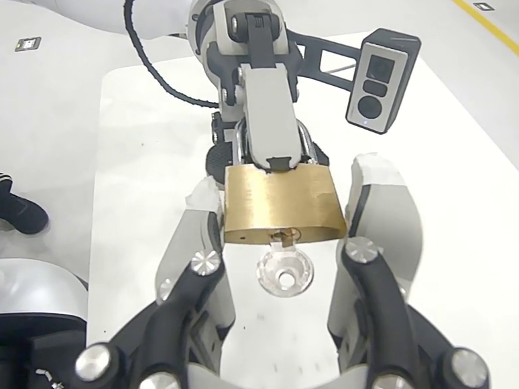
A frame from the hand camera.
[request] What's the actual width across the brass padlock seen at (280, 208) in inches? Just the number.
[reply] 1.1
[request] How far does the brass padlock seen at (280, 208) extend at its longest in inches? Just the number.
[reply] 1.8
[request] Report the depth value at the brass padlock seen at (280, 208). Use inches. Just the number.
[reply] 4.9
